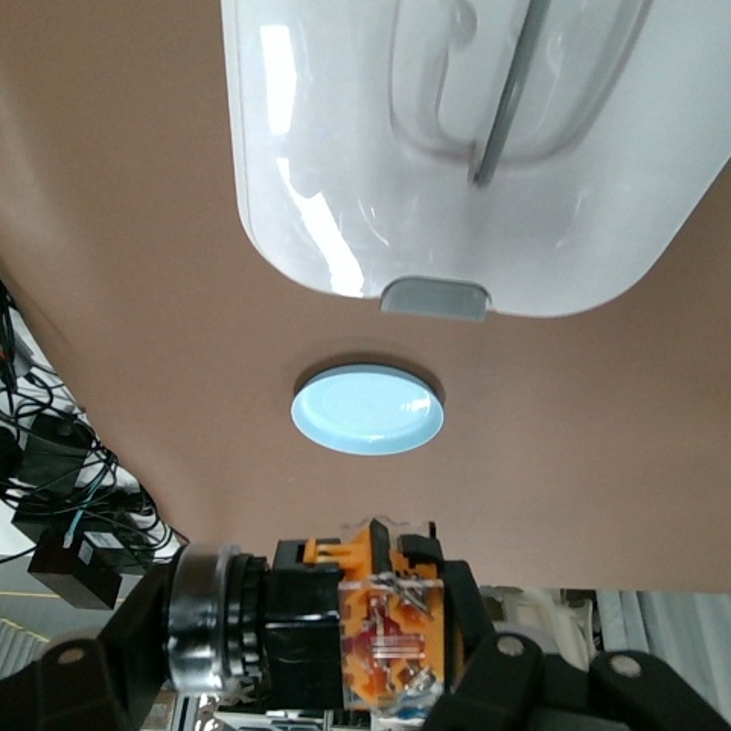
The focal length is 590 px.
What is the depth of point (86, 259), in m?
0.568
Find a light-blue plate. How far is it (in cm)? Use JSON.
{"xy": [355, 410], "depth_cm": 74.8}
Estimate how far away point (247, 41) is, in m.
0.249
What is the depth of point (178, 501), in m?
1.013
